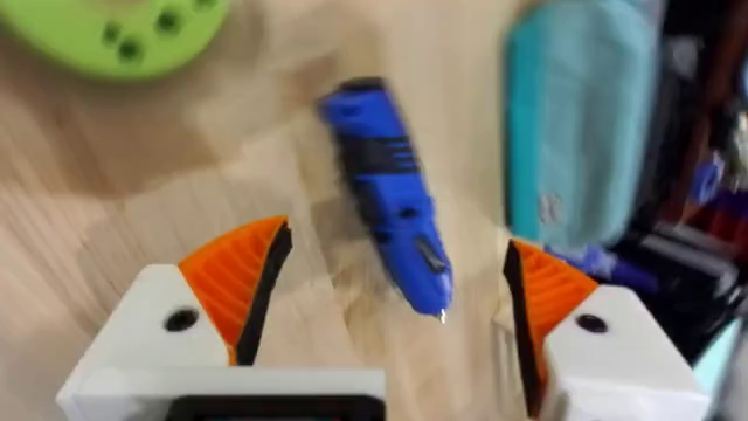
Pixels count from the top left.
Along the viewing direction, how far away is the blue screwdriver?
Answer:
~274 mm
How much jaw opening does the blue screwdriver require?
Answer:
~48 mm
